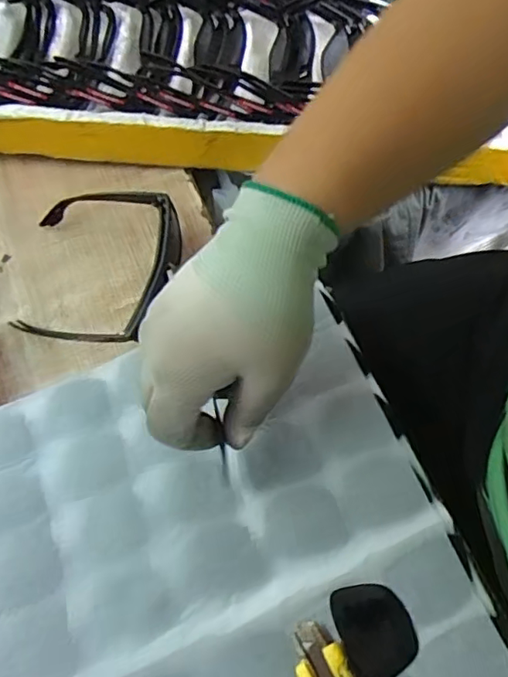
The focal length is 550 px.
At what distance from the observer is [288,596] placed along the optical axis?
0.329m

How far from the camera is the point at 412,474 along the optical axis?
0.357m

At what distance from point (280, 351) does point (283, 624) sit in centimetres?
17.4

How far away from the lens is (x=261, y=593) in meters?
0.335

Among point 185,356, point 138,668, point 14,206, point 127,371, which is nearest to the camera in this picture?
point 185,356

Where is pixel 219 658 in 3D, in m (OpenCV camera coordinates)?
(-0.020, 0.193, 0.323)

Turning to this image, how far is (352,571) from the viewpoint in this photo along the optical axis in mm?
332

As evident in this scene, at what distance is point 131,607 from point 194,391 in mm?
160

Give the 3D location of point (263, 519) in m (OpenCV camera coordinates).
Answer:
(0.006, 0.119, 0.356)

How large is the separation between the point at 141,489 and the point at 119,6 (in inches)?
20.63

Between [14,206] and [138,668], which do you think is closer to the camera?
[138,668]

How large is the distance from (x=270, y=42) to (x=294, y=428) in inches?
18.27

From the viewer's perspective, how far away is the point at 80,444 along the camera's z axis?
389mm

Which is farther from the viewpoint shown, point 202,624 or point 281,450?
point 281,450

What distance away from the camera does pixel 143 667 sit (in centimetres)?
32.0

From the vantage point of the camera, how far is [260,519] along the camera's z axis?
1.168 ft

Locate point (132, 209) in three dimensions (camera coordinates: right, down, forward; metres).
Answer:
(-0.122, -0.129, 0.566)

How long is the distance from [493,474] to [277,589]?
179mm

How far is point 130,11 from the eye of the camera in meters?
0.615

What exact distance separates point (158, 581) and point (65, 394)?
0.151m

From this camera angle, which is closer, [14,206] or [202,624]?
[202,624]

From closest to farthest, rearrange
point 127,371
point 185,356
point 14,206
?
1. point 185,356
2. point 127,371
3. point 14,206

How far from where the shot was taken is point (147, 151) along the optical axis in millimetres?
563
